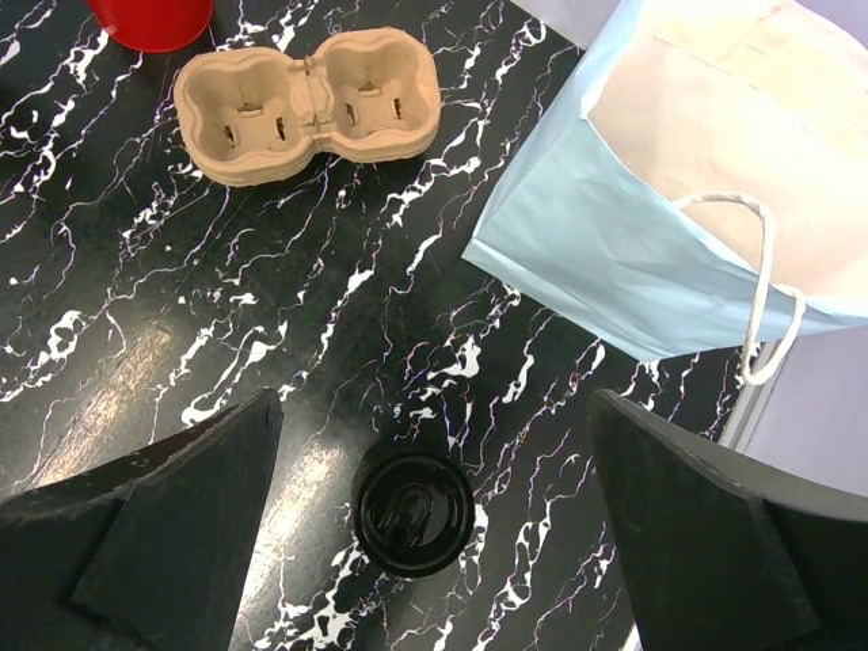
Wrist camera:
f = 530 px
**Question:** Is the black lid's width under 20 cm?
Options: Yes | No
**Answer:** Yes

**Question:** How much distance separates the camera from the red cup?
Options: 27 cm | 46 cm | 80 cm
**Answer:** 46 cm

